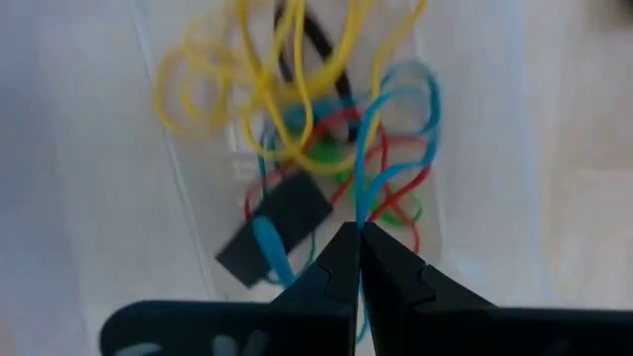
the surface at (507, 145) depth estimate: 0.15 m.
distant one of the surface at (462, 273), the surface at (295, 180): The surface at (462, 273).
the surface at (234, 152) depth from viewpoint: 0.15 m.
